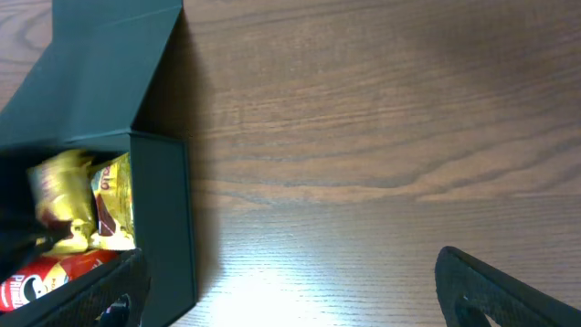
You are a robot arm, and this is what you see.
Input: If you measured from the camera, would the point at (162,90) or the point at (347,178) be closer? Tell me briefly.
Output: The point at (347,178) is closer to the camera.
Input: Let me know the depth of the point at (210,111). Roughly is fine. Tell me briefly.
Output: Its depth is about 0.33 m.
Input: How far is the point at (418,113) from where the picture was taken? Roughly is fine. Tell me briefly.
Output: 0.27 m or so.
